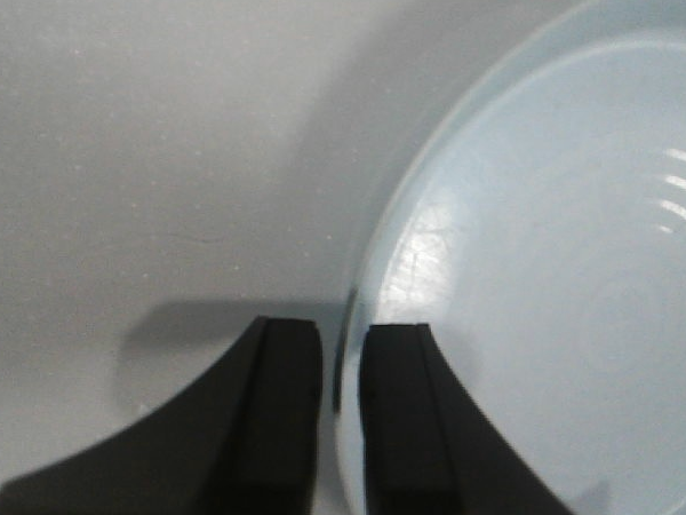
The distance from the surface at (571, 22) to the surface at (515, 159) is 3.4 cm.
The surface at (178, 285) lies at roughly 12.6 cm from the camera.
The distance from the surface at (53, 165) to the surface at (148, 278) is 3.0 cm.
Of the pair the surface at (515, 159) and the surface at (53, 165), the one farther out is the surface at (515, 159).
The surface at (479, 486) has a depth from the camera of 7.1 cm.
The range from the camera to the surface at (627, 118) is 14.2 cm.
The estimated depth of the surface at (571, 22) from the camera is 13.1 cm.
